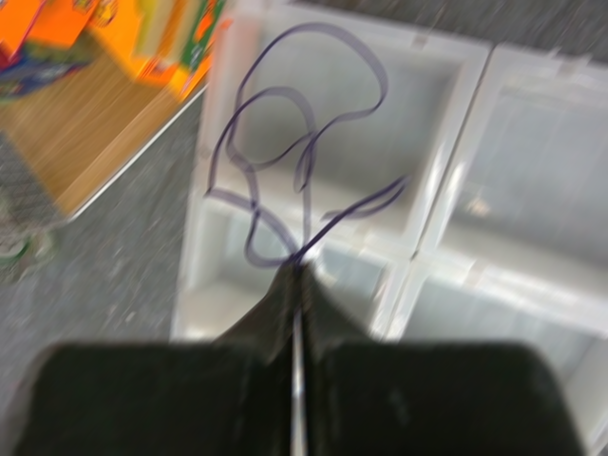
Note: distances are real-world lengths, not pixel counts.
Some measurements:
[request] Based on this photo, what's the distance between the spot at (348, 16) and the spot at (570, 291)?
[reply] 195mm
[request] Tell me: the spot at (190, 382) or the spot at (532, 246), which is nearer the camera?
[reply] the spot at (190, 382)
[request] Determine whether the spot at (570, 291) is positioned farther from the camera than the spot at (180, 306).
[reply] no
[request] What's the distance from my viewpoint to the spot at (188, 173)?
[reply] 342mm
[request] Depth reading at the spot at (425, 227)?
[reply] 220mm
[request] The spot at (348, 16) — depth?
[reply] 199mm
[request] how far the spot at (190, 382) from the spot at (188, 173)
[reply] 330mm
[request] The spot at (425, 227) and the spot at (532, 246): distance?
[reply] 114mm
